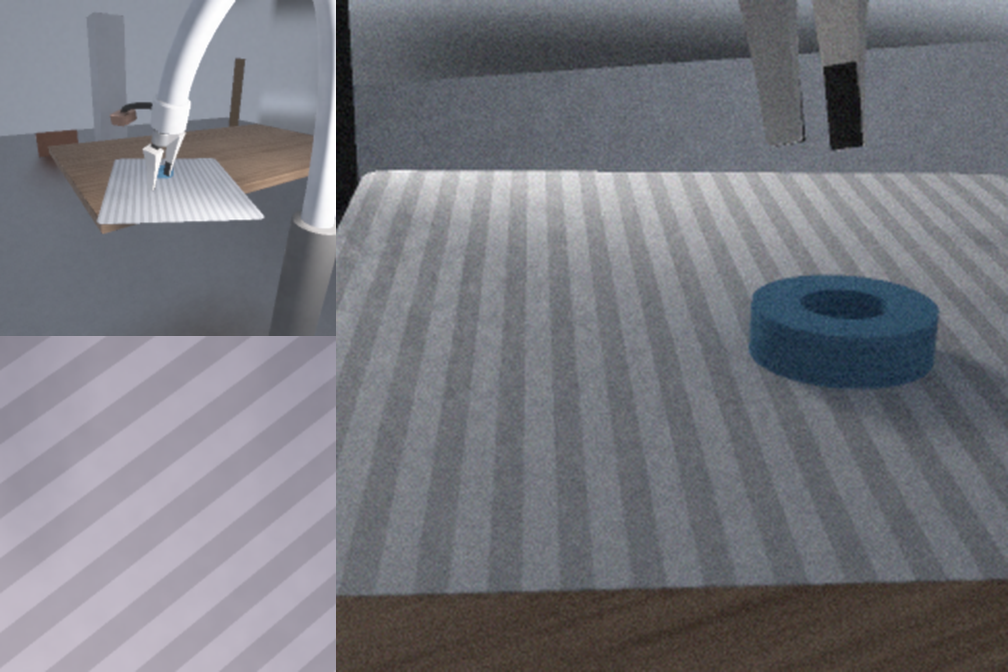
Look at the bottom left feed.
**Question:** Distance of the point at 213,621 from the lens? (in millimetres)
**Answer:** Approximately 190 millimetres.

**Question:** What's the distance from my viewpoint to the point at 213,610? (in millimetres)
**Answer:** Approximately 190 millimetres.

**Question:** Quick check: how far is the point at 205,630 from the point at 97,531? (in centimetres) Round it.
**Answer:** Approximately 5 centimetres.

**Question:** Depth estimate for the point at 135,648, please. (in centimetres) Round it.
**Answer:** Approximately 18 centimetres.

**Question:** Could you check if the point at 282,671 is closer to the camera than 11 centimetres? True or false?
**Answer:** False.

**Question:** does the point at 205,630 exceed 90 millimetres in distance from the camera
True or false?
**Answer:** True.

